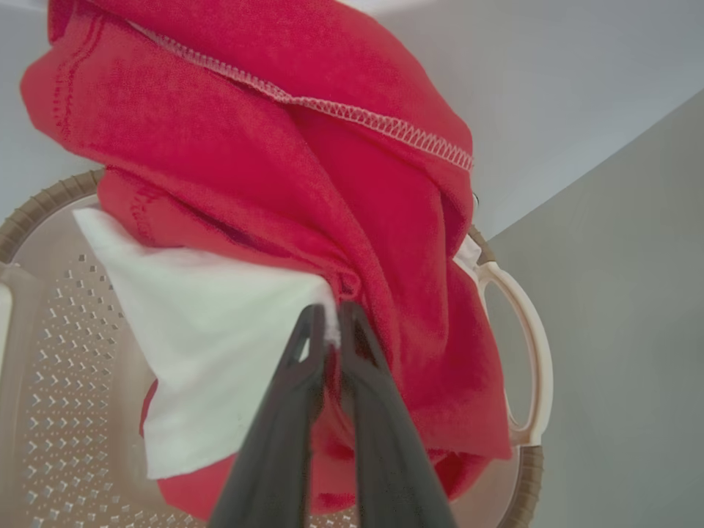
what is distance between point <567, 279> and point <606, 357>
(in centimetres)
10.1 centimetres
Could you estimate how far point <640, 65> is from the camera, in centimetres?
17.5 centimetres
Camera distance of point <98, 320>, in centimetres?
26.1 centimetres
